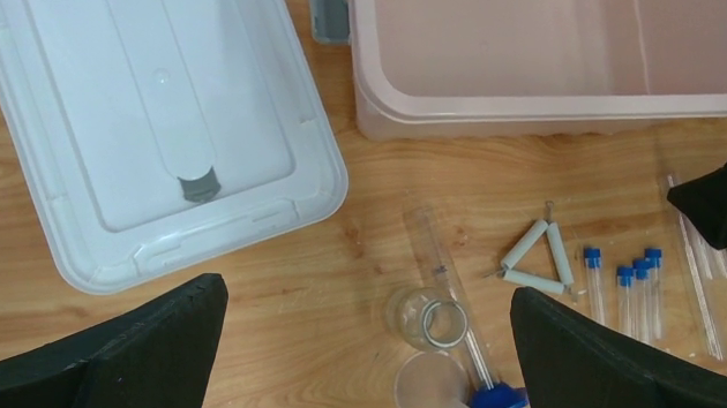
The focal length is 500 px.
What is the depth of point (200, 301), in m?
0.128
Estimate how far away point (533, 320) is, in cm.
12.8
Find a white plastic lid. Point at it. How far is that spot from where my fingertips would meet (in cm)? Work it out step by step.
Where the fingertips would meet: at (365, 288), depth ≈ 14.9 cm
White plastic lid: at (180, 157), depth ≈ 38.2 cm
Forward = object depth - fingertip depth = 38.2 - 14.9 = 23.3 cm
Right of the fingertips ≈ -14.3 cm
Down from the fingertips ≈ -7.2 cm
Straight-line distance = √(forward² + right² + down²) = √(23.3² + (-14.3)² + (-7.2)²) = 28.3 cm
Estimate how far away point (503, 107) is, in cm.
28.1
